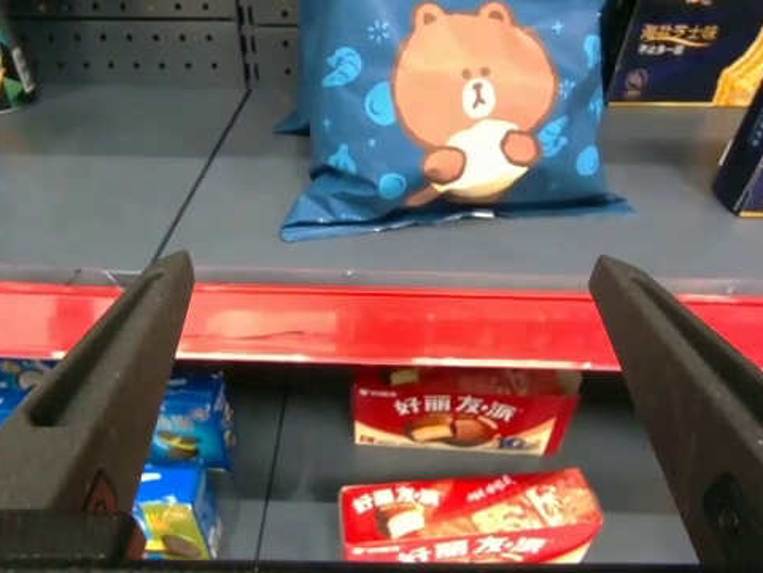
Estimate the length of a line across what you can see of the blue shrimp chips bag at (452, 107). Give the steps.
Actual span ≈ 15.8 cm
Edges: (310, 120), (601, 95)
Span in pixels = √((601 − 310)² + (120 − 95)²) = 292 px
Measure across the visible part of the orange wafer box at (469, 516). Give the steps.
Actual span ≈ 24.3 cm
Edges: (340, 516), (601, 516)
Span in pixels = 601 − 340 = 261 px
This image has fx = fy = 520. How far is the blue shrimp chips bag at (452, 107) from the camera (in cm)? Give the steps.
Distance from the camera = focal length × actual span ÷ span in pixels = 520 × 15.8 ÷ 292 = 28.1 cm
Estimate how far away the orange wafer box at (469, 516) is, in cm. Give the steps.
Distance from the camera = focal length × actual span ÷ span in pixels = 520 × 24.3 ÷ 261 = 48.4 cm
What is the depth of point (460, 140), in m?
0.262
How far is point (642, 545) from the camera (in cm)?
53.7
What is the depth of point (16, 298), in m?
0.270
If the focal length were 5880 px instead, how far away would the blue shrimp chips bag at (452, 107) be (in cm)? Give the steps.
Distance from the camera = focal length × actual span ÷ span in pixels = 5880 × 15.8 ÷ 292 = 318.2 cm
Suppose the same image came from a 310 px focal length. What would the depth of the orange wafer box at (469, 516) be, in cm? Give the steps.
Distance from the camera = focal length × actual span ÷ span in pixels = 310 × 24.3 ÷ 261 = 28.9 cm
